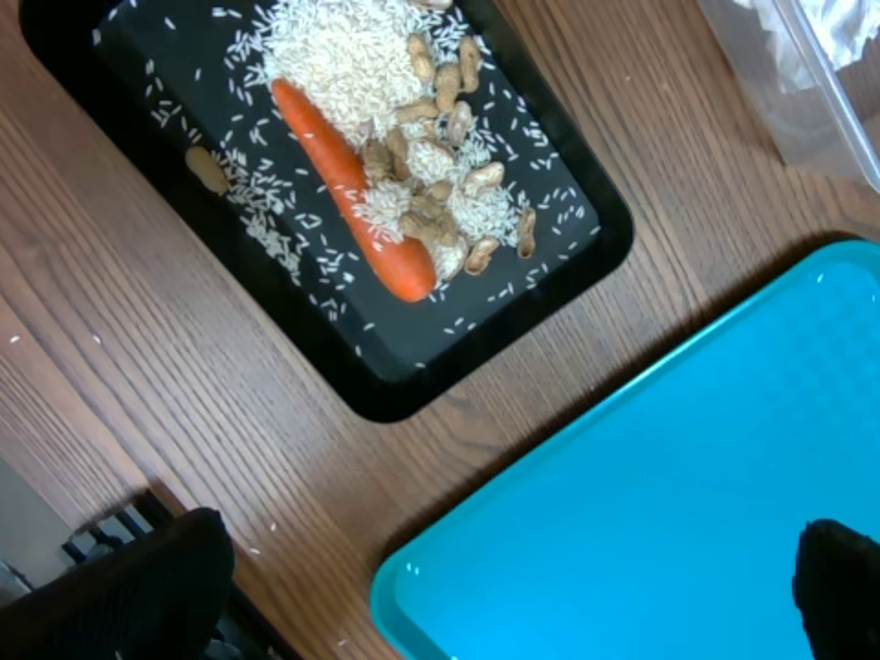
how far is the teal tray seen at (809, 418) off the gripper centerline, left or right? Tell me briefly. -> Just about 19.8 cm right.
How far do the arm's fingertips sit from the black tray seen at (389, 365)? Tell me briefly. -> 28.1 cm.
Looking at the image, how far left or right of the fingertips is the carrot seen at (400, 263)? Tell me briefly. -> It's 6.2 cm left.
How far does the camera sit from the carrot? Tell me briefly. -> Estimated at 32.3 cm.
Moving forward 10 cm along where it's aimed, does the hand stay short of the teal tray seen at (809, 418)? -> yes
